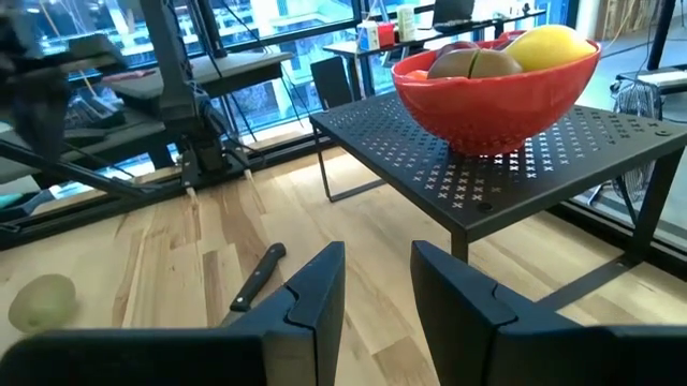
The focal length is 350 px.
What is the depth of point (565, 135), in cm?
29.2
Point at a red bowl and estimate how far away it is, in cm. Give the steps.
Position in the image: (483, 113)
Opposite edges: (406, 107), (578, 95)
Span in pixels = √((578 − 406)² + (107 − 95)²) = 172 px
Real span ≈ 11.7 cm
Depth = focal length × real span / span in pixels = 350 × 11.7 / 172 = 23.8 cm
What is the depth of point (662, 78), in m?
2.699
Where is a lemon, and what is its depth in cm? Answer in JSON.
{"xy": [550, 46], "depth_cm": 23.7}
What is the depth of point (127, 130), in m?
0.860
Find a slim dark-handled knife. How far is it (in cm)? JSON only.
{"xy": [259, 278], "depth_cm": 39.0}
